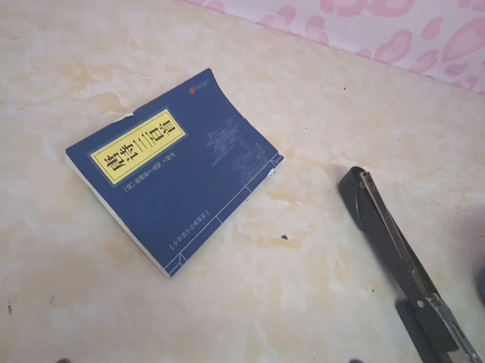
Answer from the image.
Query: In a smallest-to-largest lineup, would putting the yellow label at <134, 148> after the dark blue book at <173, 166> be a mistake?
Result: yes
Query: If the camera wanted to lean toward the yellow label at <134, 148>, which way would it lean, right or left?
Result: left
